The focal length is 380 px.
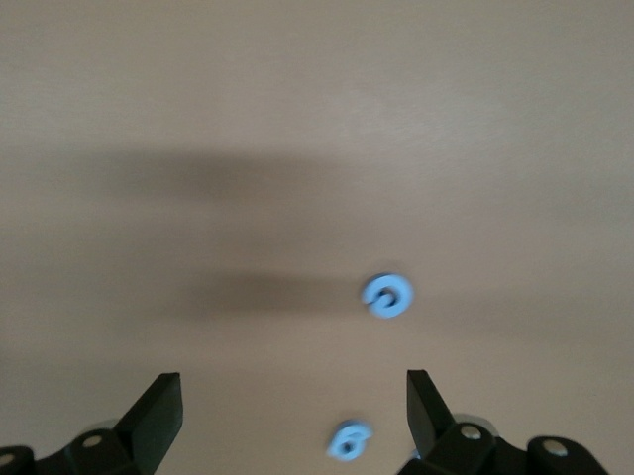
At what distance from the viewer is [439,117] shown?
25.1 centimetres

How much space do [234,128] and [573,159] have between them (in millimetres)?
228

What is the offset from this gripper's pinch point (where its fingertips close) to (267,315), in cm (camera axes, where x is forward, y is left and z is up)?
(11.8, 2.7, 0.4)

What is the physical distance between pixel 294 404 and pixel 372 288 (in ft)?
0.372

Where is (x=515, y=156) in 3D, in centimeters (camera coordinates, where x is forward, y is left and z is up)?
(25.6, -13.2, 5.5)

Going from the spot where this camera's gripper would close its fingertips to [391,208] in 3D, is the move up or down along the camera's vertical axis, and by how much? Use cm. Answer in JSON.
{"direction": "up", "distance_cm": 8.1}

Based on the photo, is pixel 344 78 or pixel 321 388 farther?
pixel 321 388

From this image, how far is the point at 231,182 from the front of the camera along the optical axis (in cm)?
26.0

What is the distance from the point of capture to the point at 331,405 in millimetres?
299

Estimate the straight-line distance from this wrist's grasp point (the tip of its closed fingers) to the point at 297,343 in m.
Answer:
0.125

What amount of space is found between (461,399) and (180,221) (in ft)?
0.822

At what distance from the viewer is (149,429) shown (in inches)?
4.71

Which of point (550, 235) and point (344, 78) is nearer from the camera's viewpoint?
point (344, 78)

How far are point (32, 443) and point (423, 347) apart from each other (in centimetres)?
32.1

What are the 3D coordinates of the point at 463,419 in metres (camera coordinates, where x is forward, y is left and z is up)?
(0.300, -0.114, -0.142)

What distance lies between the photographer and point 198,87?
0.810 feet

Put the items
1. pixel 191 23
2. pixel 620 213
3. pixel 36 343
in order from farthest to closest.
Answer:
pixel 36 343 → pixel 620 213 → pixel 191 23

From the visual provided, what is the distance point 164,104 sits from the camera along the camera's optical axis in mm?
249

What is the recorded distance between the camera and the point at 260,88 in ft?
0.810

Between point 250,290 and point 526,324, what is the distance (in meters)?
0.206

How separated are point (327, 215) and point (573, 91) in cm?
17.9

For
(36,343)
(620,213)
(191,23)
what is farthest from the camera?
(36,343)

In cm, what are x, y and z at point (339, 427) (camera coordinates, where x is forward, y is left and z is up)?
(30.3, -1.6, -15.0)

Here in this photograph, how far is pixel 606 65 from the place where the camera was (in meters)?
0.243

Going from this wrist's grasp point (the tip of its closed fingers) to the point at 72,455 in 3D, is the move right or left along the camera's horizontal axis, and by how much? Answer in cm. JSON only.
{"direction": "left", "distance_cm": 5.2}

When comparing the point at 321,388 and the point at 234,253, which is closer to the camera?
the point at 234,253

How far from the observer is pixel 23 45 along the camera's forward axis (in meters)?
0.241
